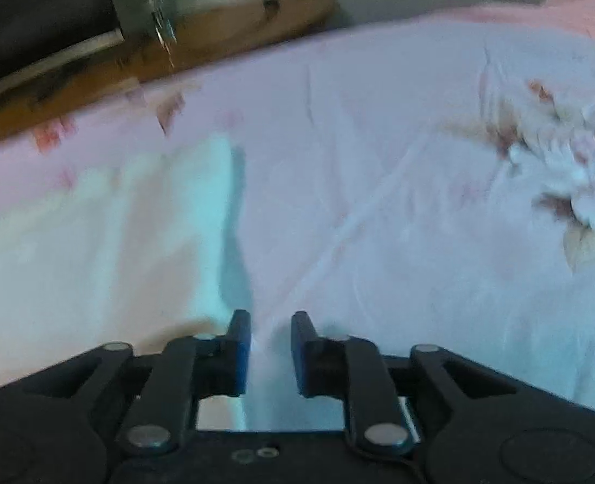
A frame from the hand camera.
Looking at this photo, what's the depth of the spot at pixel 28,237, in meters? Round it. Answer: Approximately 0.25 m.
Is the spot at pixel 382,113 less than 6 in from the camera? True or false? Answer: false
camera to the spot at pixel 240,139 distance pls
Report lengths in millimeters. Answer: 307 mm, roughly.
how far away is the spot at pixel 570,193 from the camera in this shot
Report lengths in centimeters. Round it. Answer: Approximately 22 cm.
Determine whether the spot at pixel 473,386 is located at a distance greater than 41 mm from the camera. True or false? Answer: true
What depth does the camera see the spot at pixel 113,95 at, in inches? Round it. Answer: I'd say 26 in.
